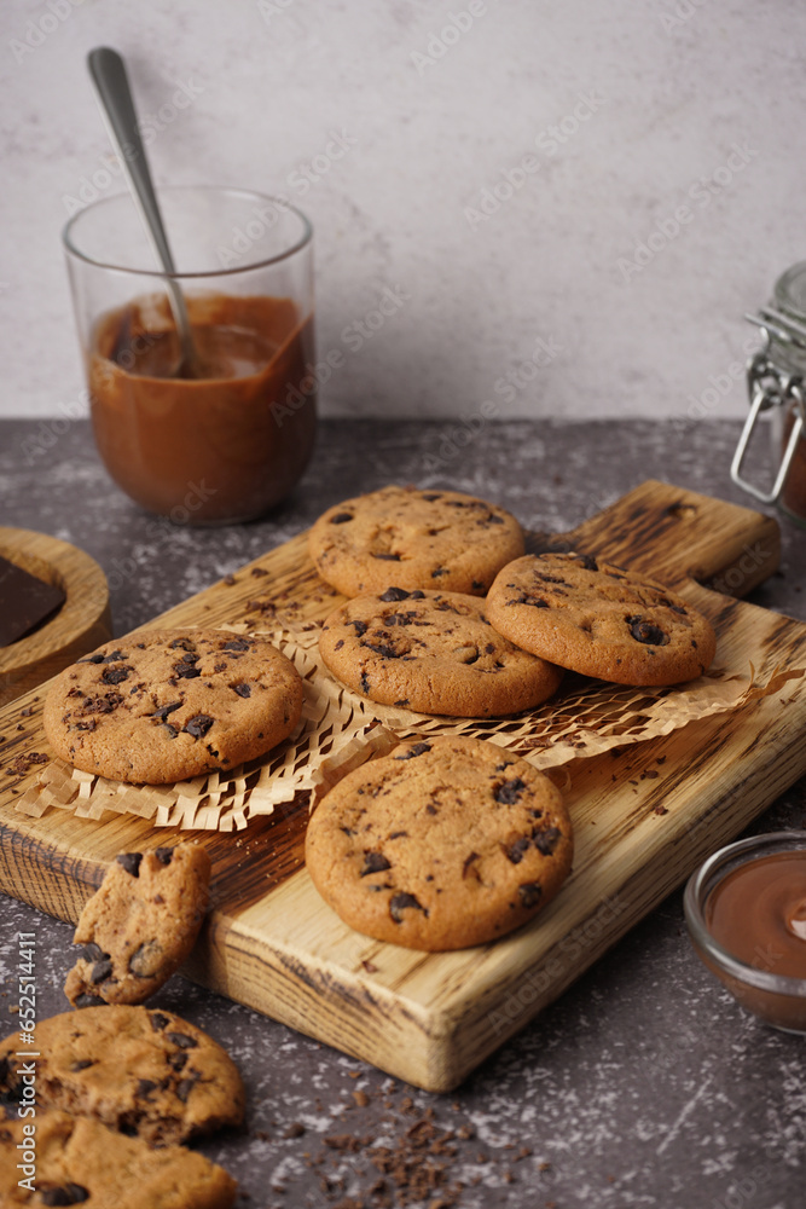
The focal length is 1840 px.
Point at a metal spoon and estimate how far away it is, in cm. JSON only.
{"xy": [140, 186], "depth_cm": 65.3}
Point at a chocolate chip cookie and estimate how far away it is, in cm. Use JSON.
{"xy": [439, 845], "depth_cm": 47.6}
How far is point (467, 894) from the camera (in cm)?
46.7
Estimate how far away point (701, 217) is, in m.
0.702
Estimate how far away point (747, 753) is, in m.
0.526
